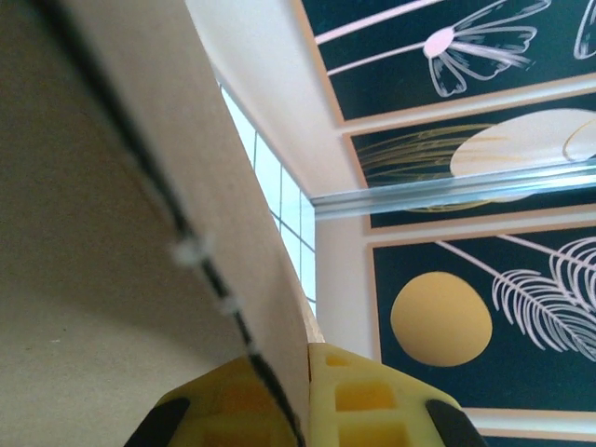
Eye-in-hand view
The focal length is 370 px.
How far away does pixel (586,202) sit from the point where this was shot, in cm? 69.3
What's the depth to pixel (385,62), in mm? 452
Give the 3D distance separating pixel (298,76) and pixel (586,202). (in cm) 60.9
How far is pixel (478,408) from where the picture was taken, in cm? 63.9
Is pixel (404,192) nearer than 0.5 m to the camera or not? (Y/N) N
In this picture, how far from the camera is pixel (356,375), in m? 0.073
